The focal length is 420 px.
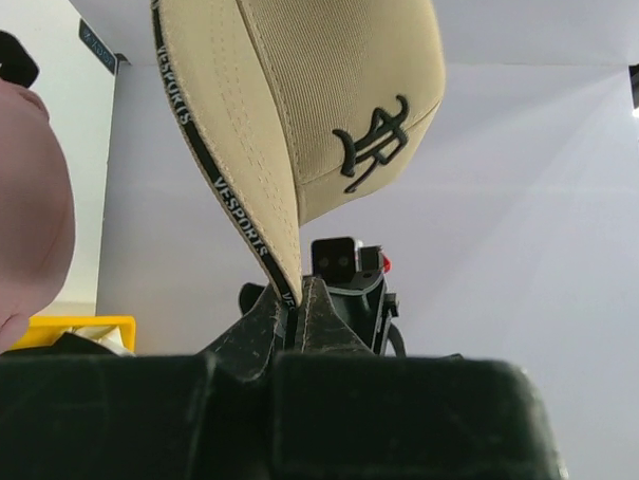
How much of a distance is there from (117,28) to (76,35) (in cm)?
8.8

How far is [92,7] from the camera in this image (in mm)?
633

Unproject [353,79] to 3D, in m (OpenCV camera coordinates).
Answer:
(0.014, -0.066, 0.172)

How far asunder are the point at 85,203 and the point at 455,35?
67.5 cm

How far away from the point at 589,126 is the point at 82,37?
0.893m

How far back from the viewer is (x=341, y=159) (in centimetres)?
18.7

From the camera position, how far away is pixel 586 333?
0.710 metres

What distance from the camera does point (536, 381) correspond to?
696 mm

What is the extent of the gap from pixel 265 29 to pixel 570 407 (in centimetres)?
78.4

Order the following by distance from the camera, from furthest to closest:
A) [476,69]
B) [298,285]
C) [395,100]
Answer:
[476,69] > [395,100] > [298,285]

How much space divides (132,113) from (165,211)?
0.205 metres

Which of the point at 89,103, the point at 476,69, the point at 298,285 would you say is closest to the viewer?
the point at 298,285

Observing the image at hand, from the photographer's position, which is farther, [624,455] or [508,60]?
[508,60]

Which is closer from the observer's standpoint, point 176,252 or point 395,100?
point 395,100

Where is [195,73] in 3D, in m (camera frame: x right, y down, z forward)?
(-0.030, -0.040, 0.099)

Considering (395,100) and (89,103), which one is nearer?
(395,100)

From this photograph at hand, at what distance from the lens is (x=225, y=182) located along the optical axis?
9.5 cm

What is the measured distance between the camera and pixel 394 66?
17.6cm

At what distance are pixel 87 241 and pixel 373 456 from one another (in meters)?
0.718

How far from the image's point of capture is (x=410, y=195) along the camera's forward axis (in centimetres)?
74.8

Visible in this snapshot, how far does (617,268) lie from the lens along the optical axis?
2.391 feet

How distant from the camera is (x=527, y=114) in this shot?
2.544 feet

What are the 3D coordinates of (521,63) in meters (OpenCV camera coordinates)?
(0.389, -0.339, 0.795)
